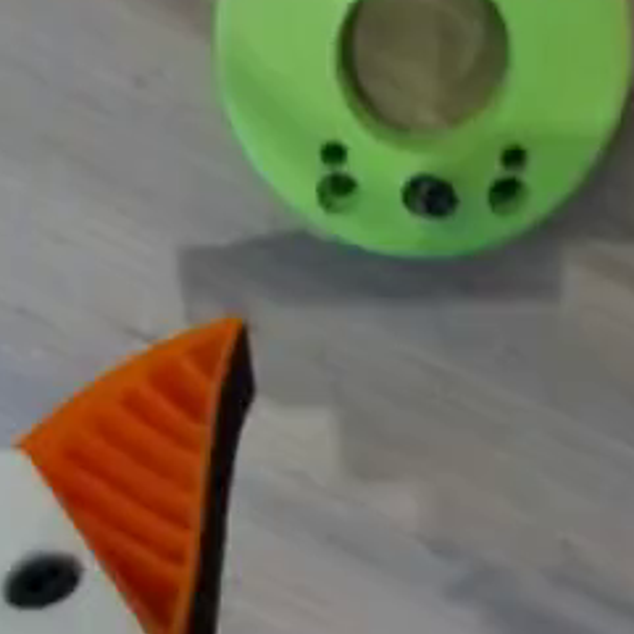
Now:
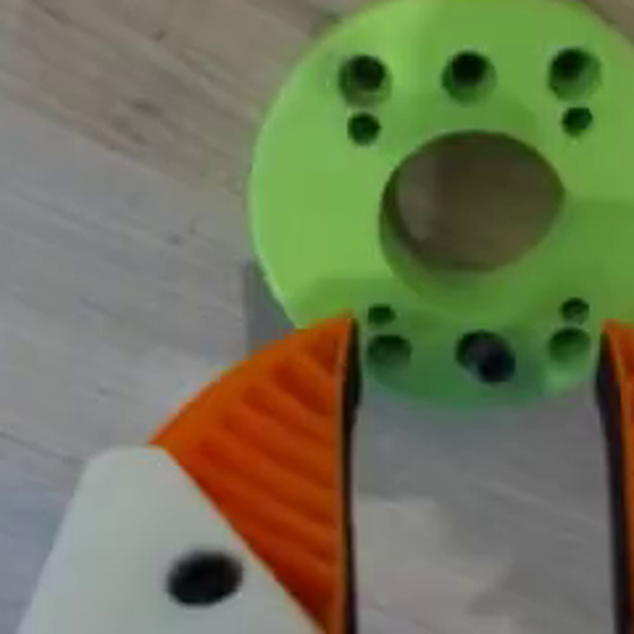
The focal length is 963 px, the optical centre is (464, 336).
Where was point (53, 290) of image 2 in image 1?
[18, 128]
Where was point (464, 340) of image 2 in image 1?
[411, 183]
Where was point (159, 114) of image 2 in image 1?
out of view
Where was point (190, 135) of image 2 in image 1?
out of view
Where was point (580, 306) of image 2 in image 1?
[519, 154]
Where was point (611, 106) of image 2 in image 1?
out of view
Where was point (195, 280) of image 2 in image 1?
[157, 125]
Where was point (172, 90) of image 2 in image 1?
out of view
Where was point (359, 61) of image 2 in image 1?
out of view
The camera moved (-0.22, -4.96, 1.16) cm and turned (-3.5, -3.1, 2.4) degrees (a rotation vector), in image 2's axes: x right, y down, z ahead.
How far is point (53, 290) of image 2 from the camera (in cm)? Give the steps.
Match in image 1: (18, 128)
Lens distortion: small
Without the rotation = (18, 128) rotated by (3.5, 3.1, -2.4) degrees = (65, 89)
Parallax in y = 89 − 290 = -201 px
Pixels from centre = 89 − 336 = -247 px
Depth = (focal length × move down − pixels from centre × move ahead) ÷ parallax = (963 × (-4.96) − (-247) × 1.16) ÷ (-201) = (-4776.48 − (-286.52)) ÷ (-201) = -4489.96 ÷ (-201) = 22.3 cm
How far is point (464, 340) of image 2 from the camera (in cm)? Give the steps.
Match in image 1: (411, 183)
Lens distortion: small
Without the rotation = (411, 183) rotated by (3.5, 3.1, -2.4) degrees = (455, 124)
Parallax in y = 124 − 340 = -216 px
Pixels from centre = 124 − 336 = -212 px
Depth = (focal length × move down − pixels from centre × move ahead) ÷ parallax = (963 × (-4.96) − (-212) × 1.16) ÷ (-216) = (-4776.48 − (-245.92)) ÷ (-216) = -4530.56 ÷ (-216) = 21.0 cm
